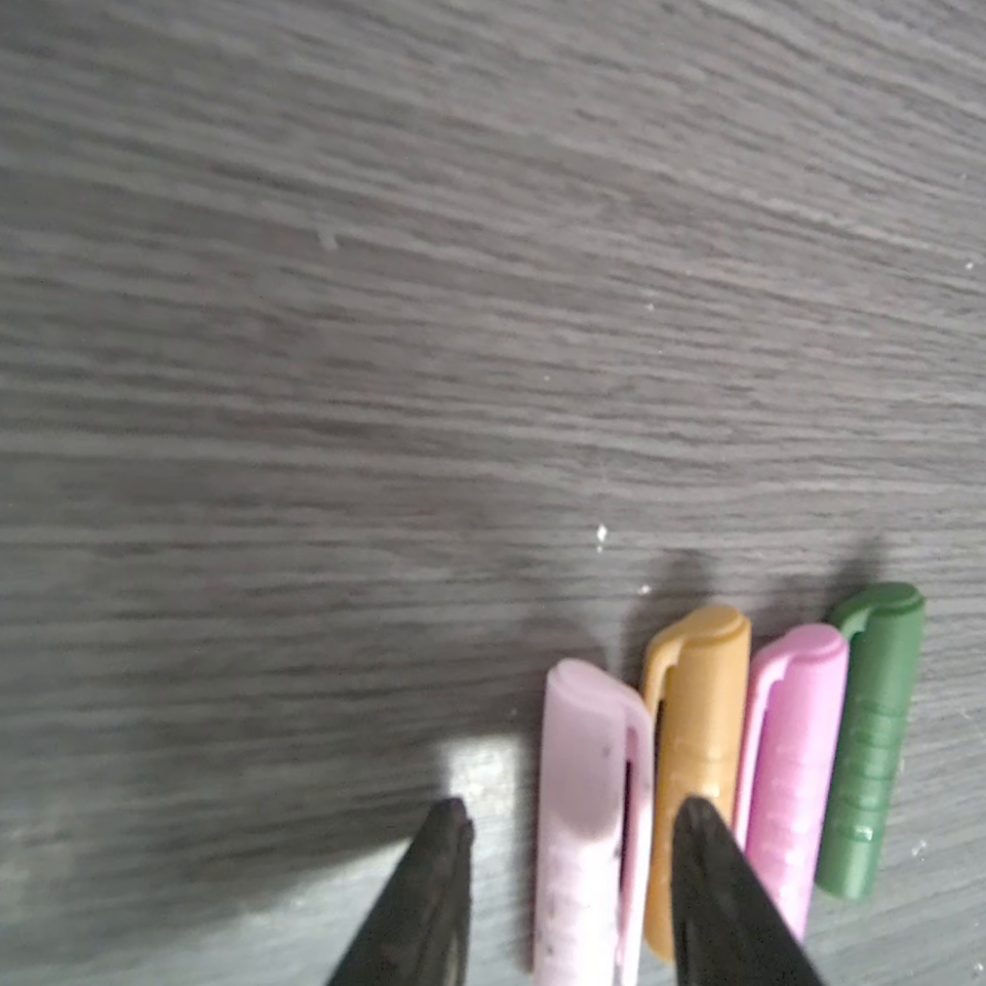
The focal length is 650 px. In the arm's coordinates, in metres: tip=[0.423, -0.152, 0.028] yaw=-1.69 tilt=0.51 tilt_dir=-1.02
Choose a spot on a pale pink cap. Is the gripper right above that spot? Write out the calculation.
Pale pink cap: at (580, 850)
Spot straight below the gripper: (546, 820)
Gap right in the picture ≈ 0.005 m
Gap up in the picture ≈ -0.004 m
Picture right, in the arm's axes = (cos(yaw), sin(yaw)) = (cos(-1.69), sin(-1.69)) = (-0.119, -0.993)
Picture up, in the arm's axes = (-sin(yaw), cos(yaw)) = (0.993, -0.119)
Move = gap right × picture right + gap up × picture up = 0.005 × (-0.119, -0.993) + (-0.004) × (0.993, -0.119) = (-0.005, -0.004) m
Target = tip + move = (0.423, -0.152) + (-0.005, -0.004) = (0.418, -0.156) m
Distance to move = √((-0.005)² + (-0.004)²) = 0.006 m
Lined up (within 0.02 m)? 0.006 < 0.02, so yes
